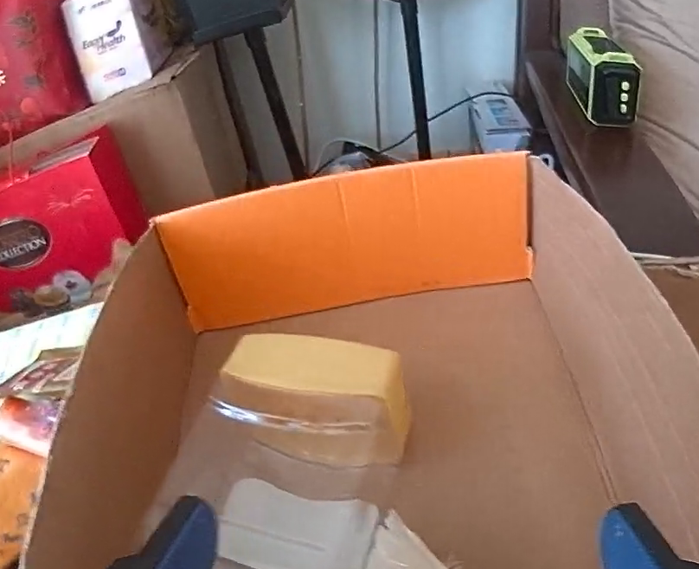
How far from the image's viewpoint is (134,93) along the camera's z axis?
612mm

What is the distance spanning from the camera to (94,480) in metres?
0.21

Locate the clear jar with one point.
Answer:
(298,475)

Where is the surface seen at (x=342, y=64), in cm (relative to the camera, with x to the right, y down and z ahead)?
(-2.1, -40.8, 93.1)

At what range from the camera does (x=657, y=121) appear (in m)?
0.61

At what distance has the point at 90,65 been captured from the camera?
61.7cm

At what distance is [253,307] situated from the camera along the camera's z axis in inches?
13.96

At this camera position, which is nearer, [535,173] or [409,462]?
[409,462]

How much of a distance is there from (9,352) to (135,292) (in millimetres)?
216

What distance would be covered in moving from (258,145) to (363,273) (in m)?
0.71

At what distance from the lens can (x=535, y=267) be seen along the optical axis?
0.34 m

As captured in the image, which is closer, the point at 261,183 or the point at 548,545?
the point at 548,545

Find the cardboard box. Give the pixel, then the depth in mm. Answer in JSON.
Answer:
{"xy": [639, 379], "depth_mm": 210}

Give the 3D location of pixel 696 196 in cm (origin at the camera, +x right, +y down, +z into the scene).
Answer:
(47.3, -13.9, 62.0)

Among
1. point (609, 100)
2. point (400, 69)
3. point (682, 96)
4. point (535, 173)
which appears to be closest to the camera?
point (535, 173)

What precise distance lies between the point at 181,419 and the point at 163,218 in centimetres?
12.3

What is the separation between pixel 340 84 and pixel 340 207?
0.72 m

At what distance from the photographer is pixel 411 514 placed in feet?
0.78

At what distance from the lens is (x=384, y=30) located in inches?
34.82
